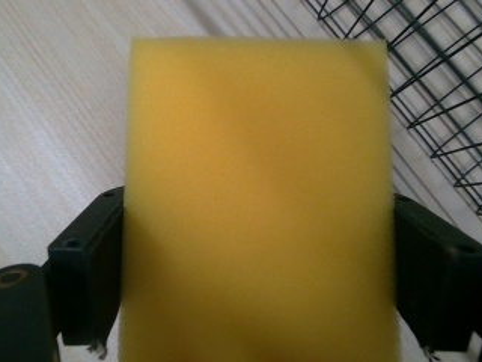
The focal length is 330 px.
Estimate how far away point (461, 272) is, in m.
0.06
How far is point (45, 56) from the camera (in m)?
0.13
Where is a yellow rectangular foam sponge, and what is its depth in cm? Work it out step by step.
Position in the image: (259, 243)
Edges: (125, 200), (390, 200)
Size in the image = 390 − 125 = 265 px
True size ≈ 6.6 cm
Depth = focal length × true size / size in the image = 330 × 6.6 / 265 = 8.2 cm
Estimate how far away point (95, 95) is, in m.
0.12
